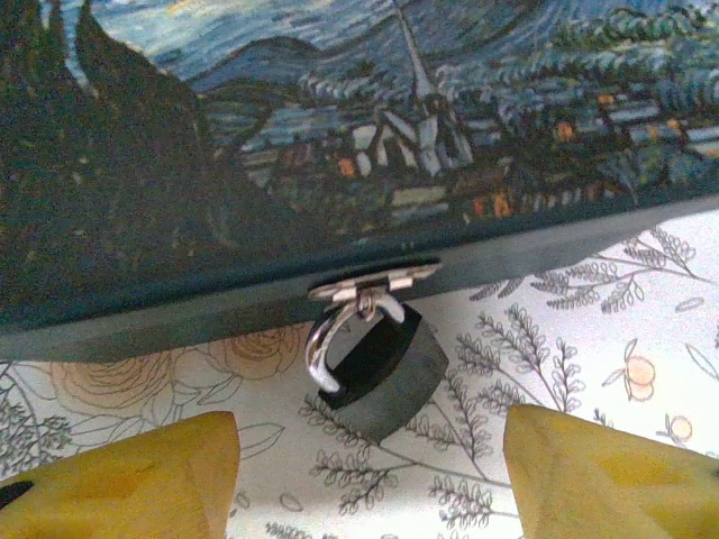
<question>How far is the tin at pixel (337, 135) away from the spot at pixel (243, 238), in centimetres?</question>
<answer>2.1</answer>
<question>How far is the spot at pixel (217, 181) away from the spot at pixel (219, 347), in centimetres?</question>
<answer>7.9</answer>
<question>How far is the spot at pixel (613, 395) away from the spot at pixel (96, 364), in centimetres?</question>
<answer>15.7</answer>
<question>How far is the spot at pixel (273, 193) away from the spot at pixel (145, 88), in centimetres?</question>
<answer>2.6</answer>
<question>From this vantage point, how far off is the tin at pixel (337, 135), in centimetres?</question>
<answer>6.7</answer>
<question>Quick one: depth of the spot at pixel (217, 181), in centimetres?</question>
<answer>6.4</answer>
